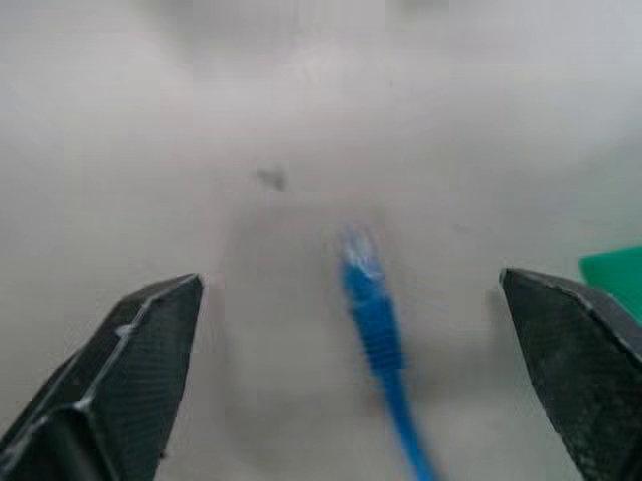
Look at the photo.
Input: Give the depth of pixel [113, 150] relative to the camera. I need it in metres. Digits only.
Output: 0.115
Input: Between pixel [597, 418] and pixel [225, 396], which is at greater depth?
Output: pixel [225, 396]
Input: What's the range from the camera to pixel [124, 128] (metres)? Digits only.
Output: 0.117
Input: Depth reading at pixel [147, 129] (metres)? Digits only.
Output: 0.118
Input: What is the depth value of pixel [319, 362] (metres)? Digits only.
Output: 0.110
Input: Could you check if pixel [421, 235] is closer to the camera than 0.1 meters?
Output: no
